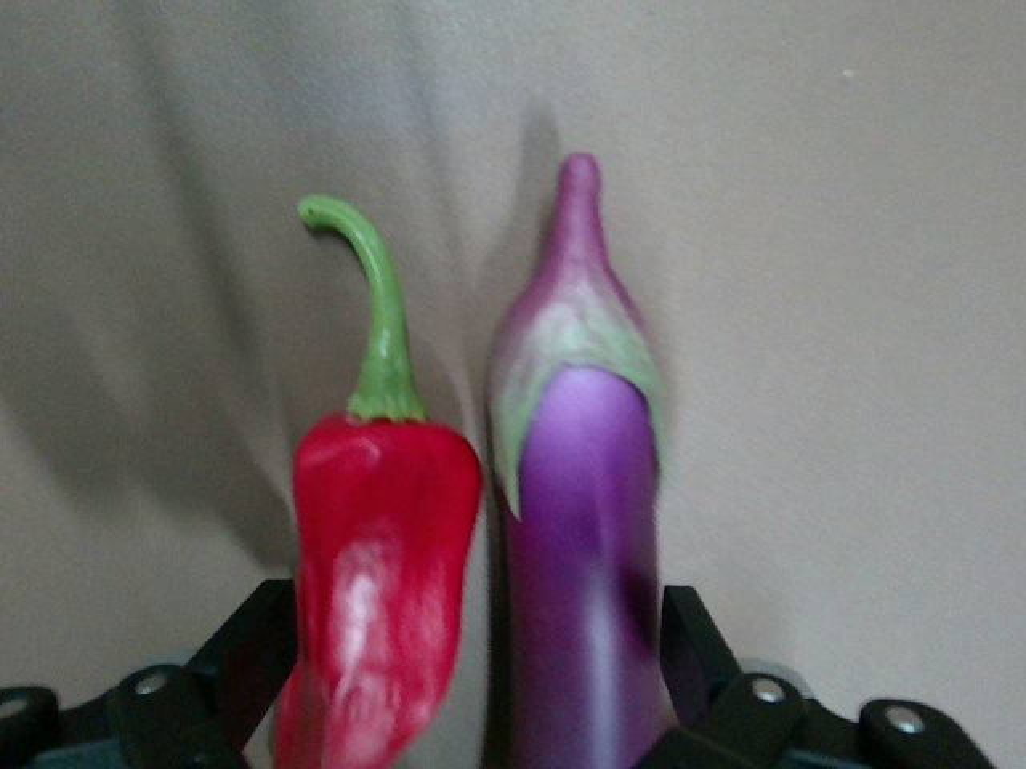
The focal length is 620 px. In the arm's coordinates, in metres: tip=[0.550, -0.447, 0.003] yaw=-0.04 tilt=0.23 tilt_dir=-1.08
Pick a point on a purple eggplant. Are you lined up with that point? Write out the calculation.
Purple eggplant: at (574, 380)
Spot straight below the gripper: (477, 611)
Gap right in the image ≈ 0.021 m
Gap up in the image ≈ 0.071 m
Image right, in the arm's axes = (cos(yaw), sin(yaw)) = (cos(-0.04), sin(-0.04)) = (0.999, -0.040)
Image up, in the arm's axes = (-sin(yaw), cos(yaw)) = (0.040, 0.999)
Move = gap right × image right + gap up × image up = 0.021 × (0.999, -0.040) + 0.071 × (0.040, 0.999) = (0.024, 0.070) m
New position = tip + move = (0.550, -0.447) + (0.024, 0.070) = (0.574, -0.377) m
Length of the move = √(0.024² + 0.070²) = 0.074 m
Lined up (within 0.02 m)? 0.074 ≥ 0.02, so no
